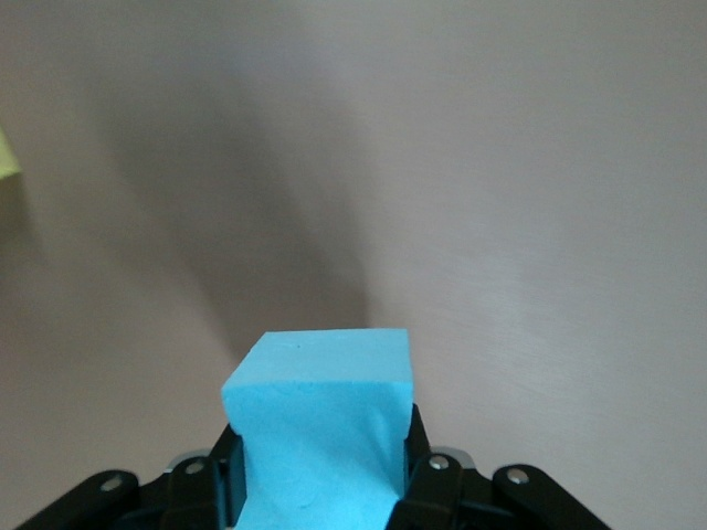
Q1. what depth is the spot at pixel x=175, y=94 at
(in metres)
A1. 0.215 m

Q2. What depth does the camera see the spot at pixel x=244, y=263 at, in metres?
A2. 0.226 m

Q3. Is distance camera to the spot at pixel x=136, y=154 smaller than 0.094 m?
A3. no

Q4. So how far away from us is the spot at pixel x=686, y=384 in this picture, in metres?
A4. 0.223 m

Q5. How far back from the lens is the spot at pixel x=545, y=487, in metres?
A5. 0.102 m

Q6. Say how far the spot at pixel x=545, y=487 is from the spot at pixel x=244, y=263. (in metres)
A6. 0.171 m

